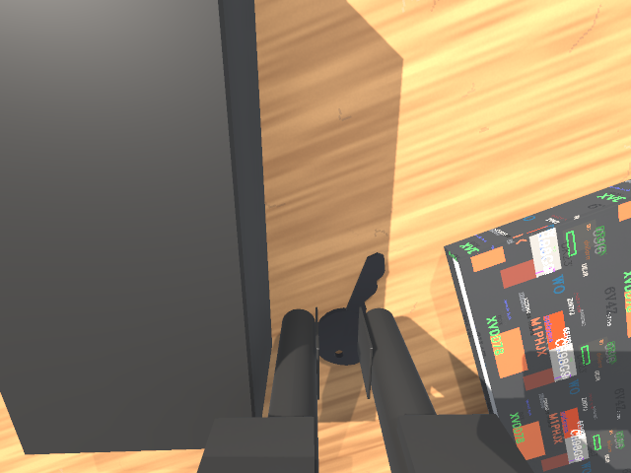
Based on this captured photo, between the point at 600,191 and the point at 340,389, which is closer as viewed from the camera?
the point at 600,191

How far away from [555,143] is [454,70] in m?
0.05

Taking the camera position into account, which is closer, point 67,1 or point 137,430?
point 67,1

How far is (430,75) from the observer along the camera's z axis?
0.11m

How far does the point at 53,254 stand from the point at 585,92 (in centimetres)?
17.1

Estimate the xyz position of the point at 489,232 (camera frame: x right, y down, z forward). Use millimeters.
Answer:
(69, -2, 130)

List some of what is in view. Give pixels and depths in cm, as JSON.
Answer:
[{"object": "box", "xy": [130, 223], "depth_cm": 7.5}, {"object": "key", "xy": [346, 317], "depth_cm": 13.9}]

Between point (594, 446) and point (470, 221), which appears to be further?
point (594, 446)

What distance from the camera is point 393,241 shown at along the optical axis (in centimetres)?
13.2

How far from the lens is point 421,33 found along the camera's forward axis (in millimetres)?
108

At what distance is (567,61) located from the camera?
11.3 cm

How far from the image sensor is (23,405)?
0.09 meters

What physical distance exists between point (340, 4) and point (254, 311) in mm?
101

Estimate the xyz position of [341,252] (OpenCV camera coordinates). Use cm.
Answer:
(1.1, 0.7, 13.3)

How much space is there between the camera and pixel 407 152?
4.75 inches

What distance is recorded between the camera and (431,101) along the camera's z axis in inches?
4.54

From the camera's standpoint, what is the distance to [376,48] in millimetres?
109

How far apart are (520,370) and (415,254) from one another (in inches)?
2.63
